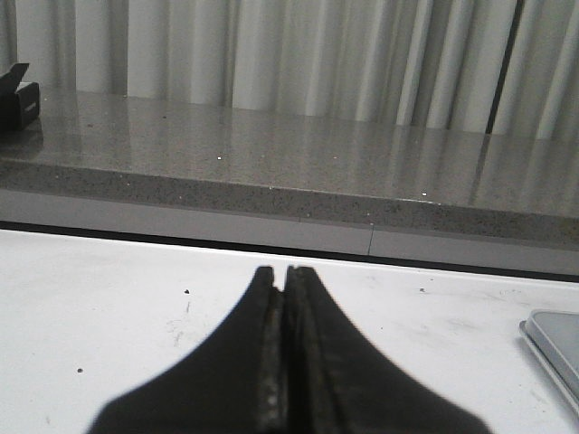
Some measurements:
So how far away from us is the spot at (35, 174) in this picture in cm? Number only.
57.1

So how far away from us is the spot at (564, 370) in this picture in cm? Number only.
37.7

So how far away from us is the spot at (125, 161) in this picture in cm? Number only.
60.7

So how far away from us is the spot at (10, 38) in this picture in cm? Number only.
105.6

So how far away from us is the spot at (539, 332) in this picture in cm? Number only.
42.1

